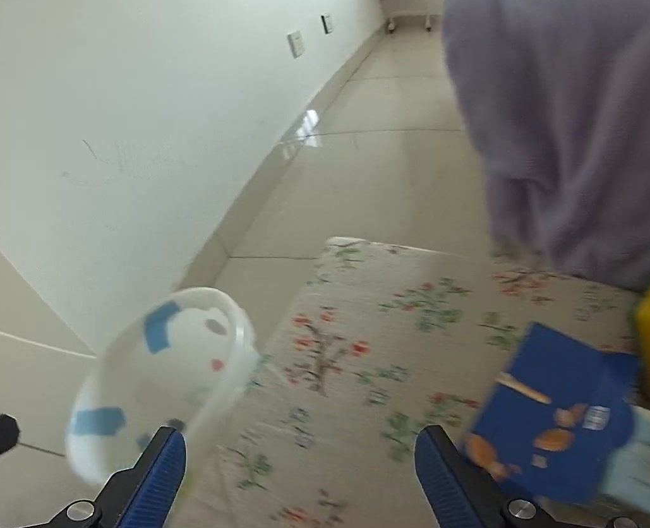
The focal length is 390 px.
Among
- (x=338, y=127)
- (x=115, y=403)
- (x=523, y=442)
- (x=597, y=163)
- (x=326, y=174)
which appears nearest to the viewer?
(x=523, y=442)

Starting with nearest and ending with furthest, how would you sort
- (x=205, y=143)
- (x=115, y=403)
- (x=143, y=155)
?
1. (x=115, y=403)
2. (x=143, y=155)
3. (x=205, y=143)

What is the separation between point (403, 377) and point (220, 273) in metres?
0.675

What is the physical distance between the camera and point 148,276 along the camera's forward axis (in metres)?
0.634

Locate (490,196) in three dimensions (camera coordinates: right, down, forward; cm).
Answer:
(14.3, -6.3, 31.5)

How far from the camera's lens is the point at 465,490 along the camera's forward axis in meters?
0.071

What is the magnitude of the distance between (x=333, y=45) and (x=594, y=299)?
1585 millimetres

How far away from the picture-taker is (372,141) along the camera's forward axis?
3.798ft

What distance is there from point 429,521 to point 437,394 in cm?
7.2

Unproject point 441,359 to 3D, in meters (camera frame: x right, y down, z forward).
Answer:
(0.070, 0.055, 0.219)

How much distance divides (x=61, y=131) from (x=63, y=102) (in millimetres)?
48

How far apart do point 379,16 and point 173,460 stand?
2887 millimetres

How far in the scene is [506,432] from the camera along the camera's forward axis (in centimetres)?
15.9

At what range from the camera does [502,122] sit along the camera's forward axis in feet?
0.823

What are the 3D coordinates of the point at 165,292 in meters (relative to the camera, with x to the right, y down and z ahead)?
(-0.293, 0.047, 0.676)

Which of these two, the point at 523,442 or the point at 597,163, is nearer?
the point at 523,442

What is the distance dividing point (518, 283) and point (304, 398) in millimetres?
164

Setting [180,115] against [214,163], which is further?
[214,163]

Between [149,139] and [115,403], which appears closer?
[115,403]

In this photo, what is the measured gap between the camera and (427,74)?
5.174ft

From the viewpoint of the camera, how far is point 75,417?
266mm

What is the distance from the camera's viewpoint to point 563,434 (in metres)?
0.147

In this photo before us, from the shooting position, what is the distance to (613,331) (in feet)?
0.656
